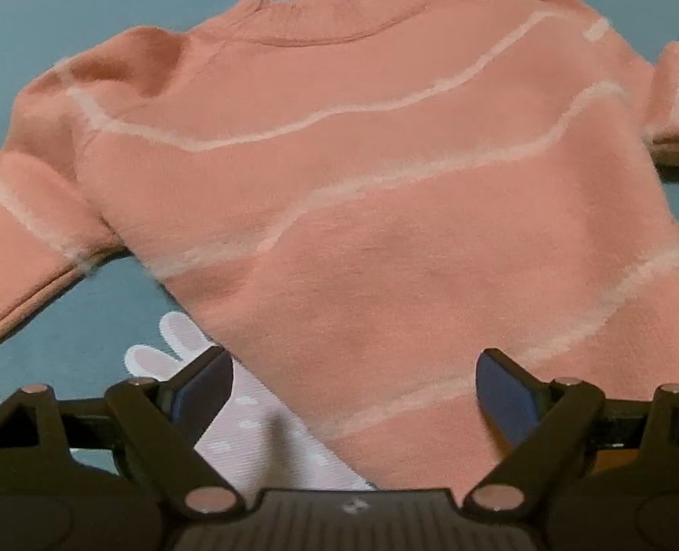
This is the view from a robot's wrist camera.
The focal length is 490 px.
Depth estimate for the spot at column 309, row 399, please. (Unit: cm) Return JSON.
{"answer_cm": 18.8}
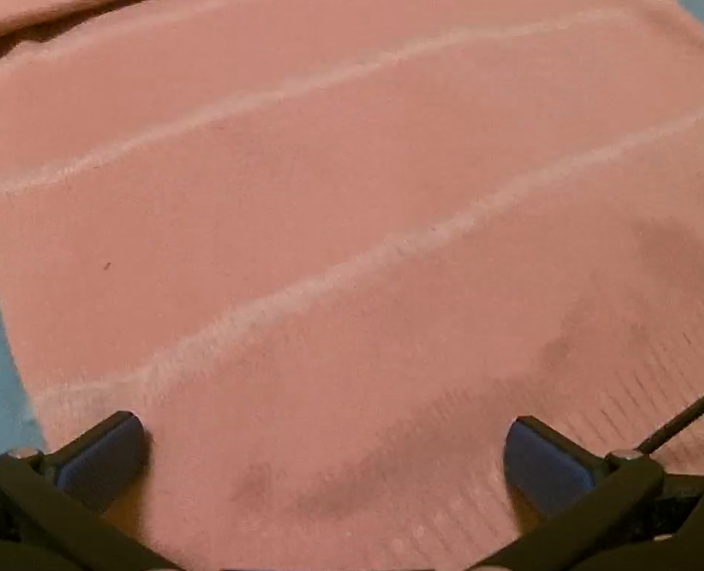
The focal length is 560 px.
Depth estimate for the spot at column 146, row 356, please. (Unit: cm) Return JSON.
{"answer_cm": 15.1}
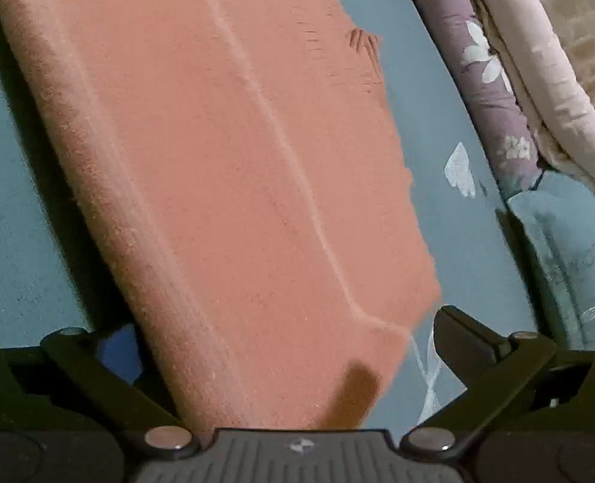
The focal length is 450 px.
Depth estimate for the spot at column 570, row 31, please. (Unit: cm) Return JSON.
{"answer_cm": 175.2}
